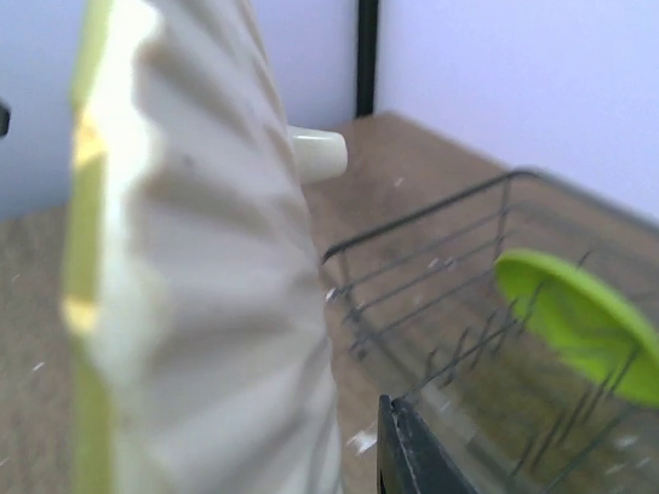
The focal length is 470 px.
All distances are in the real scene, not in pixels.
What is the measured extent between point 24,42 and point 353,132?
0.469 metres

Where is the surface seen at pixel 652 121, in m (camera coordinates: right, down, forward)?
(0.357, -0.139, 0.512)

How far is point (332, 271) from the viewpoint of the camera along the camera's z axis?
0.510 metres

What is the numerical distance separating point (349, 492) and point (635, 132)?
1.635 feet

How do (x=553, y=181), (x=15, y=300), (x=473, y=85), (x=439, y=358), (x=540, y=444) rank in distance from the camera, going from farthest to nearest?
(x=473, y=85)
(x=553, y=181)
(x=15, y=300)
(x=439, y=358)
(x=540, y=444)

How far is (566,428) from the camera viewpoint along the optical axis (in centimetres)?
35.6

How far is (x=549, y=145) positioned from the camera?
0.629 meters

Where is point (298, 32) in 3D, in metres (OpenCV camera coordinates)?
(-0.050, -0.350, 0.775)

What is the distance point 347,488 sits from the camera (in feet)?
1.059

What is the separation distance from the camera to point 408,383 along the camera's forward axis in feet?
1.287

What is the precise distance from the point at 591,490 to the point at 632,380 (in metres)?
0.082

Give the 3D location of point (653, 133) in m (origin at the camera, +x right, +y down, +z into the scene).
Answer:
(0.361, -0.126, 0.516)

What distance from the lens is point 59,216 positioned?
23.83 inches

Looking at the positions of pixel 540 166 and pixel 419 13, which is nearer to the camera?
pixel 540 166

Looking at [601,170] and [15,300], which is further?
[601,170]

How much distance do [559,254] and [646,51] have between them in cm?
23.3

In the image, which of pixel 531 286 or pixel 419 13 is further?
pixel 419 13

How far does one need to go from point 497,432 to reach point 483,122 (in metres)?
0.494

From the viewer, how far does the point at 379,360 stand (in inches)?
16.21

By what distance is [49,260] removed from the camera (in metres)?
0.532

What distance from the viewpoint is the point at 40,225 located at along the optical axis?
0.588 meters

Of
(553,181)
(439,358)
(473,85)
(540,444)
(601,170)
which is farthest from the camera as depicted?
(473,85)

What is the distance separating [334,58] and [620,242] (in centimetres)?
55.2
